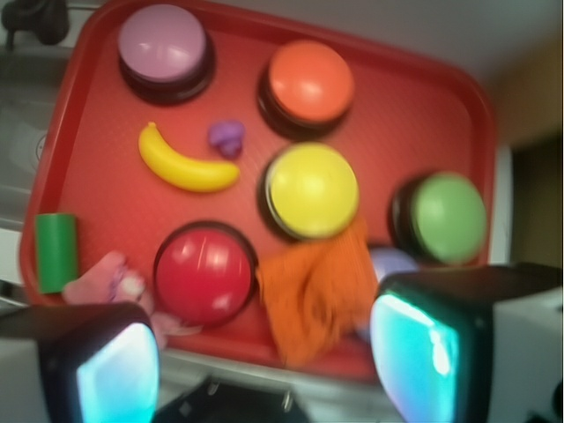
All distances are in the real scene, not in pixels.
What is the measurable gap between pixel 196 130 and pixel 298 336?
192mm

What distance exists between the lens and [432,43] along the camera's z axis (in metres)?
0.277

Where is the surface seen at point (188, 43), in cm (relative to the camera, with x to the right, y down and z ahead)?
(-6.4, -13.8, 22.7)

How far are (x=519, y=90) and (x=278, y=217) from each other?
0.881 ft

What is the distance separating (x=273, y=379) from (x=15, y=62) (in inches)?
15.22

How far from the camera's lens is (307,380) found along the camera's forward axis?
0.244 metres

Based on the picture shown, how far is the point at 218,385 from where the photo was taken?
0.225 metres

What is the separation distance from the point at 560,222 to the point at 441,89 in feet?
0.596

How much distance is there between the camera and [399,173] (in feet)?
0.917

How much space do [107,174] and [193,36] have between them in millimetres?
136

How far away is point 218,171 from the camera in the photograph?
235 mm

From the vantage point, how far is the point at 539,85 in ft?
0.770

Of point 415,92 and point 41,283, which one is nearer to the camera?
point 41,283

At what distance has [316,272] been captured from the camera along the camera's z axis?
224mm

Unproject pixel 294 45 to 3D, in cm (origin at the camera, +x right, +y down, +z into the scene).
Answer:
(2.3, -14.5, 24.2)

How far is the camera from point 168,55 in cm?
22.6

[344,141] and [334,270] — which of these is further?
[344,141]

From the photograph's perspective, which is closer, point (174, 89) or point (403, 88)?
point (174, 89)

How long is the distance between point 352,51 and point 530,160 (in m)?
0.227

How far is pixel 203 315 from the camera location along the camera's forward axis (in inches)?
8.85

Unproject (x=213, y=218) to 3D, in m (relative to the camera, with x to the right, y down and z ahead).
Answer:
(-0.047, 0.003, 0.252)
